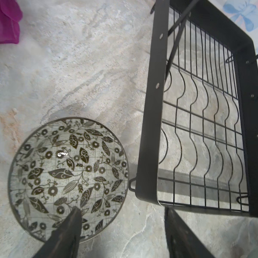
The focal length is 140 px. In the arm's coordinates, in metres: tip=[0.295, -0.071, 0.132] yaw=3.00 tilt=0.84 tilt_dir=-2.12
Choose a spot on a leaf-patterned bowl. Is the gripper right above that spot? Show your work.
Leaf-patterned bowl: at (68, 172)
Where the gripper would land: (90, 194)
Offset right in the picture ≈ -0.029 m
Offset up in the picture ≈ 0.027 m
Picture right, in the arm's axes = (cos(yaw), sin(yaw)) = (cos(3.00), sin(3.00)) = (-0.990, 0.141)
Picture up, in the arm's axes = (-sin(yaw), cos(yaw)) = (-0.141, -0.990)
Move = offset right × picture right + offset up × picture up = -0.029 × (-0.990, 0.141) + 0.027 × (-0.141, -0.990) = (0.025, -0.031) m
Goal = tip + move = (0.295, -0.071) + (0.025, -0.031) = (0.320, -0.102) m
Distance to move = √(0.025² + (-0.031)²) = 0.040 m
Lined up (within 0.02 m)? 0.040 ≥ 0.02, so no
